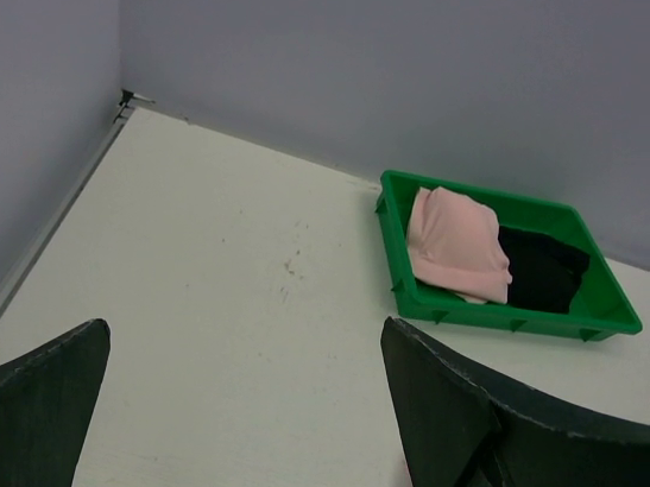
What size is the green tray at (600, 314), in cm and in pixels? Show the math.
Actual size: about 36.7 cm
Edges: (384, 241), (614, 278)
Size in pixels = sqrt((614 - 384)^2 + (278 - 241)^2) = 233 px
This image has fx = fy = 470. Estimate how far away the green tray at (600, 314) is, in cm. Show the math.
Distance = focal length * actual size / size in pixels = 470 * 36.7 / 233 = 74.0 cm
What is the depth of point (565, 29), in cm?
61.3
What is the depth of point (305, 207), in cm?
72.0
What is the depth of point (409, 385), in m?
0.122
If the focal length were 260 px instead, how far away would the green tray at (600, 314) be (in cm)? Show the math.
Distance = focal length * actual size / size in pixels = 260 * 36.7 / 233 = 41.0 cm
